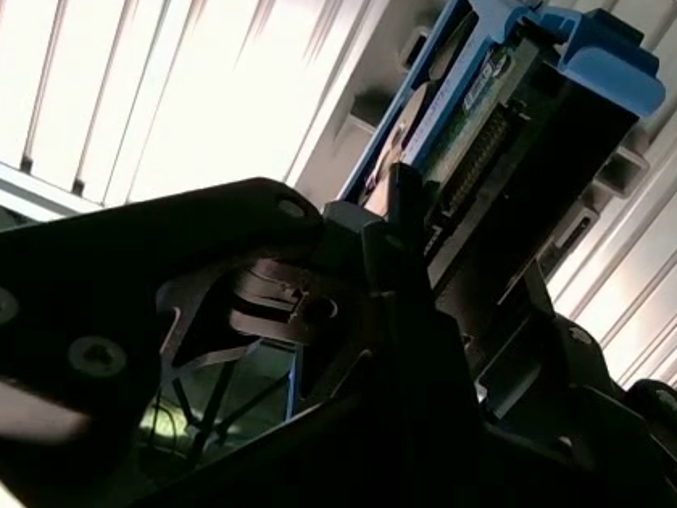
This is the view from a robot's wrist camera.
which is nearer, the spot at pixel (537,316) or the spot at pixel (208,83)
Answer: the spot at pixel (537,316)
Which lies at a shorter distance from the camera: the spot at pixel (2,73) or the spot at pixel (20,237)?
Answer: the spot at pixel (20,237)
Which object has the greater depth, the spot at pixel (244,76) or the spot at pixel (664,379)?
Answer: the spot at pixel (664,379)
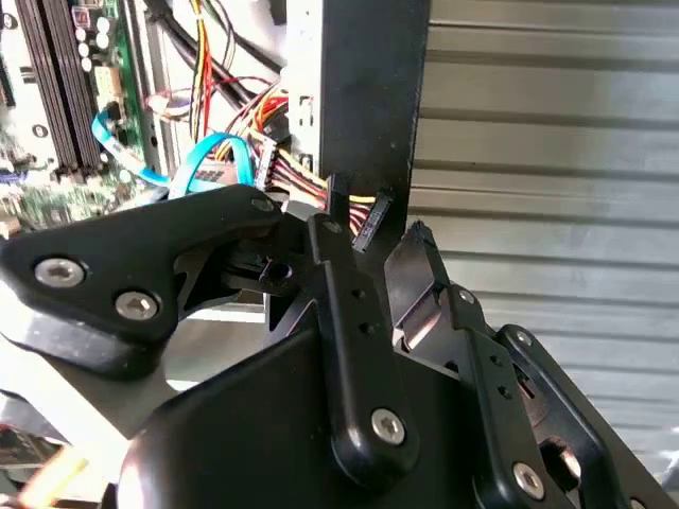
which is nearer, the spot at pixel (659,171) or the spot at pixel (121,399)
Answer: the spot at pixel (121,399)
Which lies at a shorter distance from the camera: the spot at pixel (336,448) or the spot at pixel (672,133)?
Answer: the spot at pixel (336,448)
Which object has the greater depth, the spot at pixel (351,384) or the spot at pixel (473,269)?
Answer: the spot at pixel (473,269)
